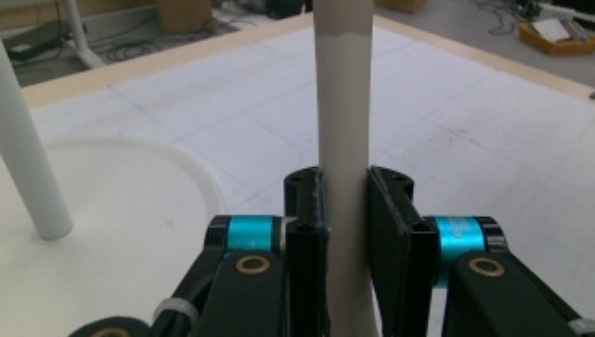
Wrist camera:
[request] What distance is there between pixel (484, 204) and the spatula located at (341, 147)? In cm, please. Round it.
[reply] 26 centimetres
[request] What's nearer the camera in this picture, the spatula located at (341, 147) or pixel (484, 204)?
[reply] The spatula located at (341, 147)
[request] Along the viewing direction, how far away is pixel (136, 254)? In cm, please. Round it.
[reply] 24 centimetres
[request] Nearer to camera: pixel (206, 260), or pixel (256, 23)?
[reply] Pixel (206, 260)
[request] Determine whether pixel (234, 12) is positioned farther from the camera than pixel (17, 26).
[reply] Yes
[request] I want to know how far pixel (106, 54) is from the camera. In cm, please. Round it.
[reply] 200 centimetres
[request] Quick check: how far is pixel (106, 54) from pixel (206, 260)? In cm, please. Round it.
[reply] 221 centimetres
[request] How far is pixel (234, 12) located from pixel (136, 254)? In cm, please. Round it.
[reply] 246 centimetres
